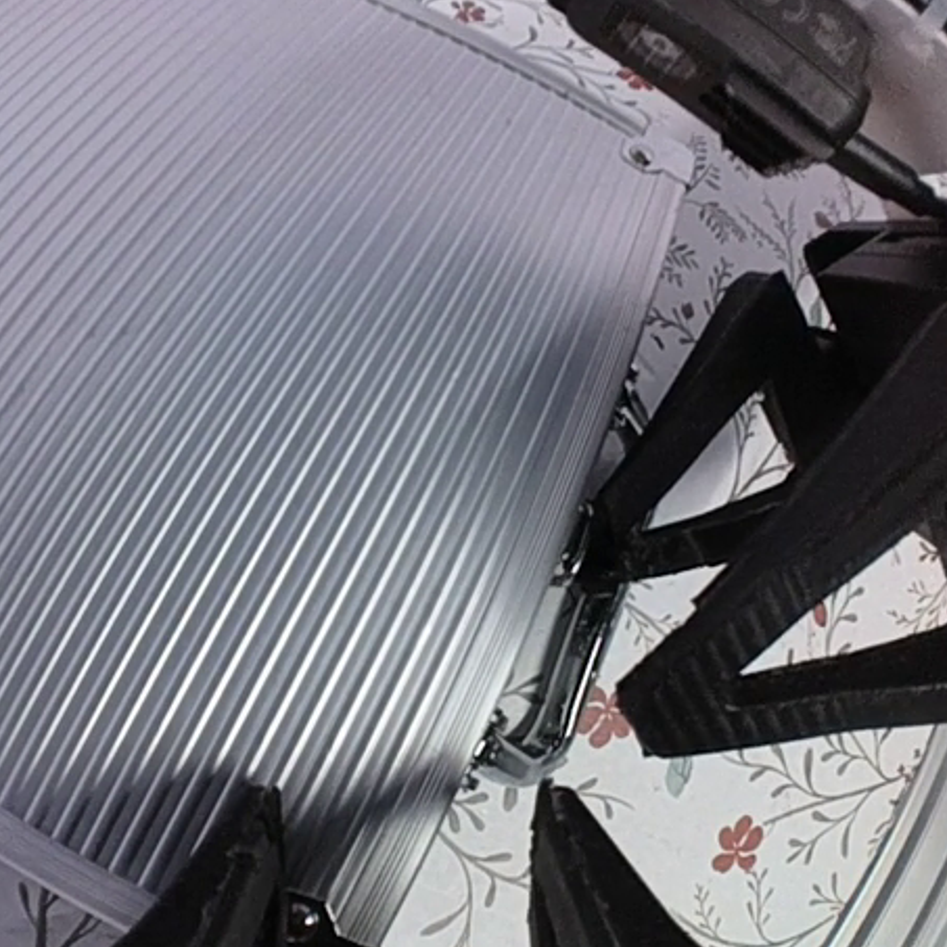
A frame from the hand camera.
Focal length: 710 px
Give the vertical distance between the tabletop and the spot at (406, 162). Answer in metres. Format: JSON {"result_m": 0.062}
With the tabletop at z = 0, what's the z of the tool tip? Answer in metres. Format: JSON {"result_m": 0.069}
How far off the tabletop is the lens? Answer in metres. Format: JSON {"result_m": 0.172}
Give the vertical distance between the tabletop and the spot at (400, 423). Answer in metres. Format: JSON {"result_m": 0.062}
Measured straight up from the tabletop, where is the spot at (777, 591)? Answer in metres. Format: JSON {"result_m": 0.098}
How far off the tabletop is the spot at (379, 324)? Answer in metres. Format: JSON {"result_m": 0.062}
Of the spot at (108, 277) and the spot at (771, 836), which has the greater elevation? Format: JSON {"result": "spot at (108, 277)"}
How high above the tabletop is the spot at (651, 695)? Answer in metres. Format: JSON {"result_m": 0.080}
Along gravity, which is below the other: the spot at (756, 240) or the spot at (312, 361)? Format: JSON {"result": "spot at (756, 240)"}
